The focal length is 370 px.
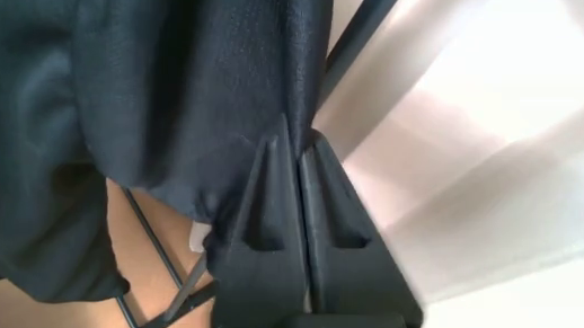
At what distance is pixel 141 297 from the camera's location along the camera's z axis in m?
0.999

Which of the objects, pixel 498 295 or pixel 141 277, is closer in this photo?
pixel 498 295

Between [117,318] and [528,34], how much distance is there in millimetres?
1056

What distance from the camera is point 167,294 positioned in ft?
3.377

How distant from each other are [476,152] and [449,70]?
0.108m

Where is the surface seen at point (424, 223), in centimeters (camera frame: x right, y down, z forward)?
(18.4, 8.3, 53.0)

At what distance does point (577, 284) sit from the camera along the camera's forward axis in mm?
397

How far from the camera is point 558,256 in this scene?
1.304ft

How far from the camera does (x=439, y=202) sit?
501 millimetres

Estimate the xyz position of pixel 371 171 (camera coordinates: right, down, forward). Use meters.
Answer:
(0.111, 0.011, 0.531)

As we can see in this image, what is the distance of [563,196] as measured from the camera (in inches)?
15.07

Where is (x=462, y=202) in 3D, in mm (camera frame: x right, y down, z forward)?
(212, 47, 474)

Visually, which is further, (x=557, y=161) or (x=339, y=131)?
(x=339, y=131)

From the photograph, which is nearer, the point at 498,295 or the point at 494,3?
the point at 494,3

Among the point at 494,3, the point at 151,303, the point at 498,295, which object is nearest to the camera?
the point at 494,3

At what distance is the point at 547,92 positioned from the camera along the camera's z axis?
1.185ft

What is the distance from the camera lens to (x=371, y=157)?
1.676ft

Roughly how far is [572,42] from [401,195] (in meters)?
0.270

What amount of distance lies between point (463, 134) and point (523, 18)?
138 mm

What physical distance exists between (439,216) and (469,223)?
0.042 metres

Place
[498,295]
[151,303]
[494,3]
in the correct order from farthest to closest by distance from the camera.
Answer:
[151,303]
[498,295]
[494,3]

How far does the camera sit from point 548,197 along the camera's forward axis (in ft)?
1.290

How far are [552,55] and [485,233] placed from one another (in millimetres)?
216
